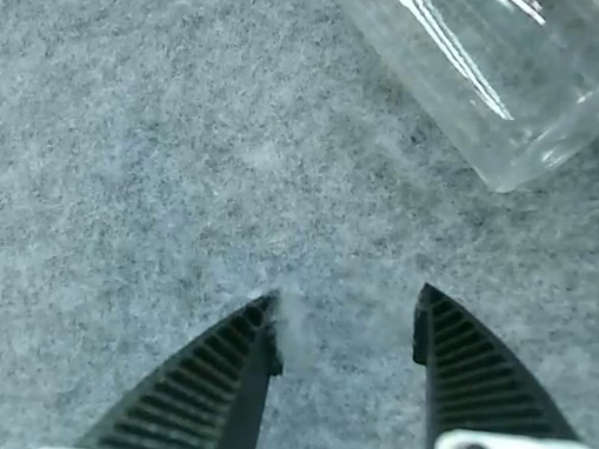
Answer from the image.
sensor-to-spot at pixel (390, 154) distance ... 0.150m
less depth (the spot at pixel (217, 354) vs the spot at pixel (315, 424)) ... The spot at pixel (217, 354)
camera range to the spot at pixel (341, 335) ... 0.147m
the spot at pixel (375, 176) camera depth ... 0.150m
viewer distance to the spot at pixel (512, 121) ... 0.139m
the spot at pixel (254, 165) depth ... 0.164m
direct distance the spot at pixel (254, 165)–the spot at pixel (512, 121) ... 0.074m
